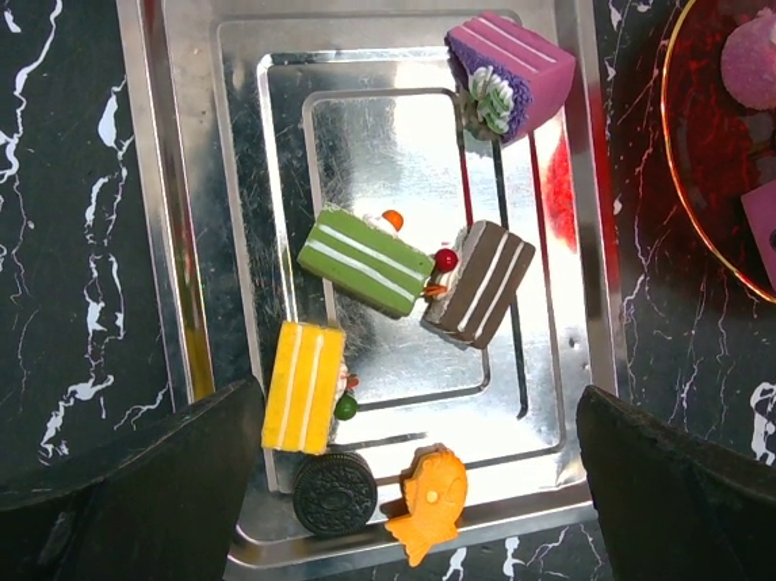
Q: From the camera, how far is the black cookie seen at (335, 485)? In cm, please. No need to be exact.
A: 29 centimeters
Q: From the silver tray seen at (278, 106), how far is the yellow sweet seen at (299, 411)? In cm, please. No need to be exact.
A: 16 centimeters
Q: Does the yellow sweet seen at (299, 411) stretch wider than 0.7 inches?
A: yes
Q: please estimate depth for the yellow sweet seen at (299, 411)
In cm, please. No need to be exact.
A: 27 centimeters
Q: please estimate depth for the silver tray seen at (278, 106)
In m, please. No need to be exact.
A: 0.29 meters
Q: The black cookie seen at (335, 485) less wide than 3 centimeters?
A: no
